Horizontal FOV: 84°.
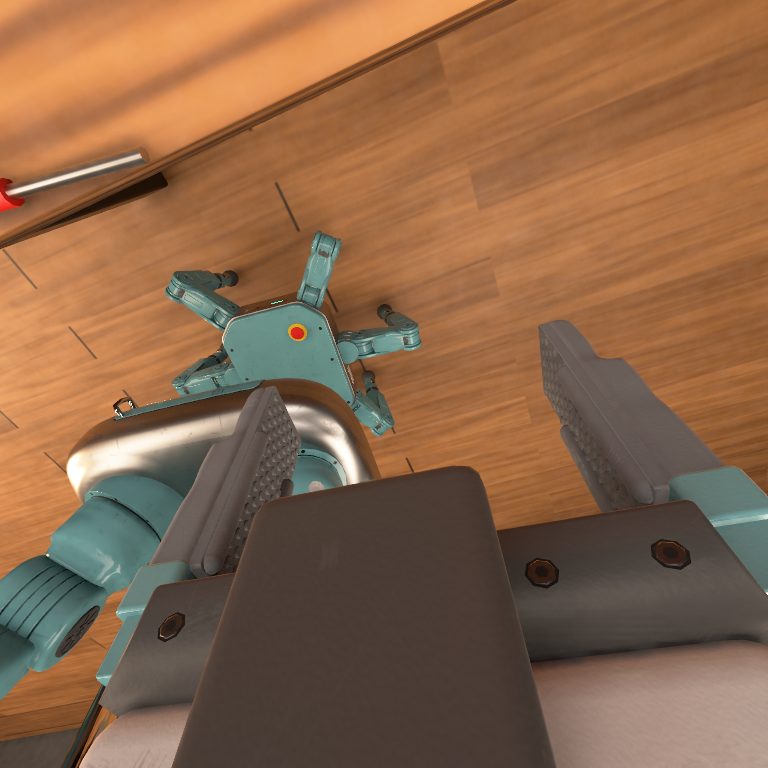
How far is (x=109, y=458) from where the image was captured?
64.9cm

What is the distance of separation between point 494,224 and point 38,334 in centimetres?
145.9

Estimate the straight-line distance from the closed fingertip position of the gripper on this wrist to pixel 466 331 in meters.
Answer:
1.235

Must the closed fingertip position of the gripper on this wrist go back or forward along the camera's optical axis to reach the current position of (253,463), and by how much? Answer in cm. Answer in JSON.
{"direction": "back", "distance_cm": 3.5}

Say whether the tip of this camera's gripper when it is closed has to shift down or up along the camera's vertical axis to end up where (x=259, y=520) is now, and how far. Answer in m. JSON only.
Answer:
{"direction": "down", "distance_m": 0.017}

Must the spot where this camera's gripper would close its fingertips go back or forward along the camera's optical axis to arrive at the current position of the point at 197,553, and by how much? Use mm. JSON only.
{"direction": "back", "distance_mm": 60}

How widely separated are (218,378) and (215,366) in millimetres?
47

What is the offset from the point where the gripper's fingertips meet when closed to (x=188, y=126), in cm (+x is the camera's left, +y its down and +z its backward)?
(16.0, -20.0, -17.0)

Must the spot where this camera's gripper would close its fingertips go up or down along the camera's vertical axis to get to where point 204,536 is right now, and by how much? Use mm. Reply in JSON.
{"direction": "down", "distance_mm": 35}

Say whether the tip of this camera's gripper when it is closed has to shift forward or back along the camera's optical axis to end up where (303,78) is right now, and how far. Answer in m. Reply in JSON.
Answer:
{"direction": "forward", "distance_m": 0.153}

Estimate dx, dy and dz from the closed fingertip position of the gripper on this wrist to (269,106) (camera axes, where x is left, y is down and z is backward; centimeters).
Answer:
(9.7, -21.3, -16.7)

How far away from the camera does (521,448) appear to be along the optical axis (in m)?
1.618

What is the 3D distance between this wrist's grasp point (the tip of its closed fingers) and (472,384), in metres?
1.338

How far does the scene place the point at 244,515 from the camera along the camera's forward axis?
117 millimetres

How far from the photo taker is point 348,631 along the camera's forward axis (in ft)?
0.133

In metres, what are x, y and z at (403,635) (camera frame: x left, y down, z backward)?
(-0.002, 0.023, -0.039)

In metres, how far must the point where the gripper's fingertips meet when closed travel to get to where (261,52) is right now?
0.295

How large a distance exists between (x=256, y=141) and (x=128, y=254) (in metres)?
0.504

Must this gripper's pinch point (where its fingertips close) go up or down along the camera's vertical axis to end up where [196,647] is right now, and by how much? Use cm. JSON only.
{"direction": "down", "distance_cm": 4.0}

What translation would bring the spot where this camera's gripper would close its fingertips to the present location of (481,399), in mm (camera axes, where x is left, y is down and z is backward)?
(-333, 53, -1339)
